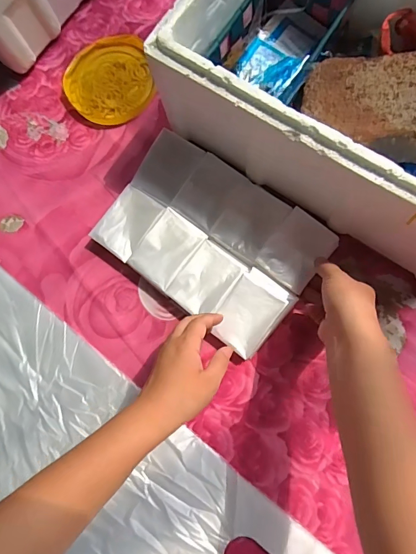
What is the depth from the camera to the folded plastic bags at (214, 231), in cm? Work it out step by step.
Edges: (130, 180), (296, 302)
Actual span parallel to the image plane ~ 25.0 cm
Span in the image = sqrt((296 - 130)**2 + (302 - 180)**2) = 206 px
Focal length ~ 380 px
Depth = focal length * actual span / span in the image = 380 * 25.0 / 206 = 46.1 cm
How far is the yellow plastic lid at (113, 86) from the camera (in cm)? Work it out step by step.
Edges: (61, 82), (154, 82)
Actual span parallel to the image plane ~ 13.5 cm
Span in the image = 154 - 61 = 93 px
Depth = focal length * actual span / span in the image = 380 * 13.5 / 93 = 55.2 cm
